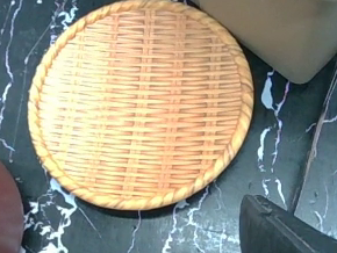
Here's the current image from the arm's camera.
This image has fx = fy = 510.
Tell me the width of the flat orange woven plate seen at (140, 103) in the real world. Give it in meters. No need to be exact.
0.18m
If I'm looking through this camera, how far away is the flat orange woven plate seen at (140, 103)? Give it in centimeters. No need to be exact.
41cm
